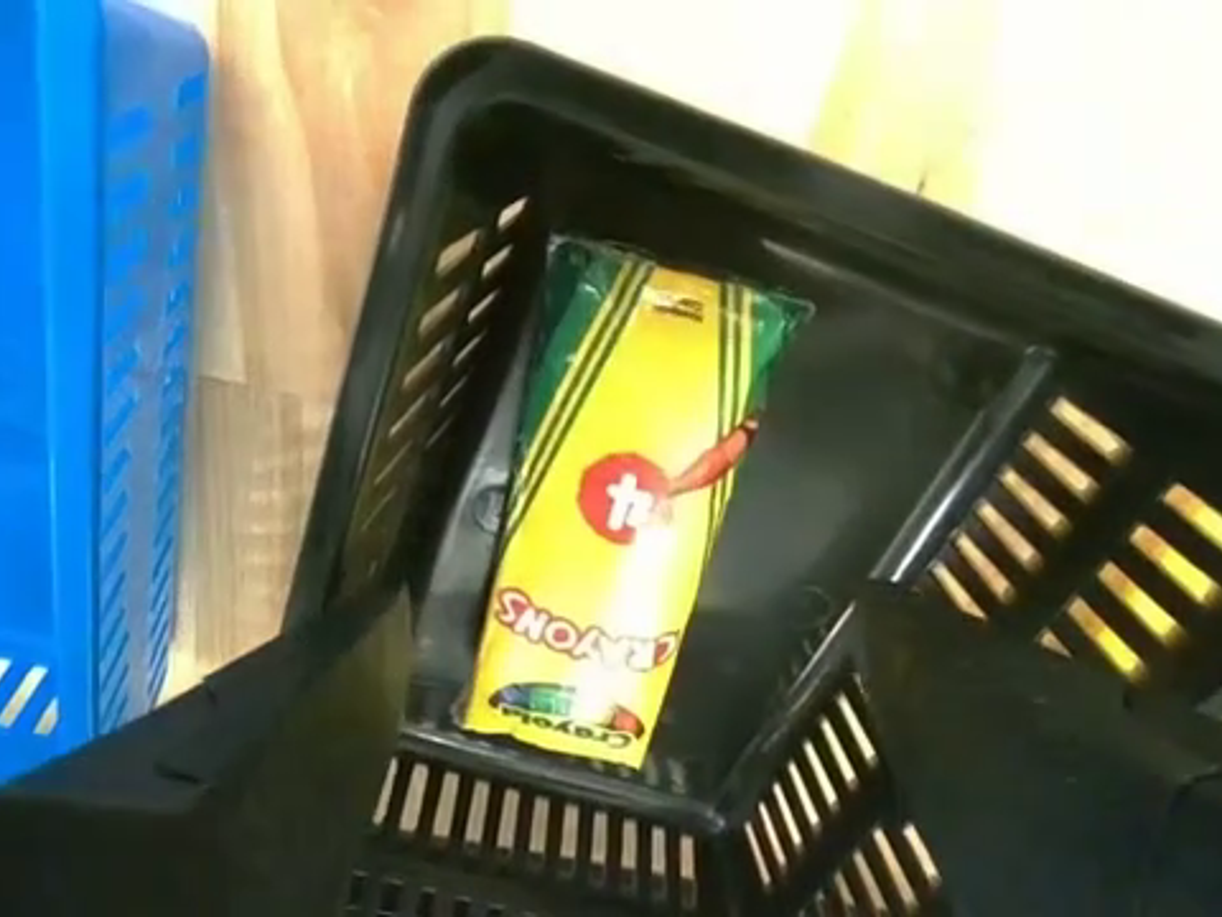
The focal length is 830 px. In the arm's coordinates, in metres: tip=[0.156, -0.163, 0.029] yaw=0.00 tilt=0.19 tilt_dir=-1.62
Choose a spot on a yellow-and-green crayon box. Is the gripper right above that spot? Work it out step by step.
Yellow-and-green crayon box: at (619, 500)
Spot straight below the gripper: (628, 506)
Gap right in the picture ≈ -0.001 m
Gap up in the picture ≈ 0.001 m
Picture right, in the arm's axes = (cos(yaw), sin(yaw)) = (cos(0.00), sin(0.00)) = (1.000, 0.000)
Picture up, in the arm's axes = (-sin(yaw), cos(yaw)) = (0.000, 1.000)
Move = gap right × picture right + gap up × picture up = -0.001 × (1.000, 0.000) + 0.001 × (0.000, 1.000) = (-0.001, 0.001) m
New position = tip + move = (0.156, -0.163) + (-0.001, 0.001) = (0.155, -0.162) m
Length of the move = √((-0.001)² + 0.001²) = 0.001 m
Lined up (within 0.02 m)? 0.001 < 0.02, so yes
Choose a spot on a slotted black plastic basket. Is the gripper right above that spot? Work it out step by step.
Slotted black plastic basket: at (1065, 434)
Spot straight below the gripper: (628, 506)
Gap right in the picture ≈ 0.066 m
Gap up in the picture ≈ 0.012 m
Picture right, in the arm's axes = (cos(yaw), sin(yaw)) = (cos(0.00), sin(0.00)) = (1.000, 0.000)
Picture up, in the arm's axes = (-sin(yaw), cos(yaw)) = (0.000, 1.000)
Move = gap right × picture right + gap up × picture up = 0.066 × (1.000, 0.000) + 0.012 × (0.000, 1.000) = (0.066, 0.012) m
New position = tip + move = (0.156, -0.163) + (0.066, 0.012) = (0.222, -0.151) m
Length of the move = √(0.066² + 0.012²) = 0.067 m
Lined up (within 0.02 m)? 0.067 ≥ 0.02, so no
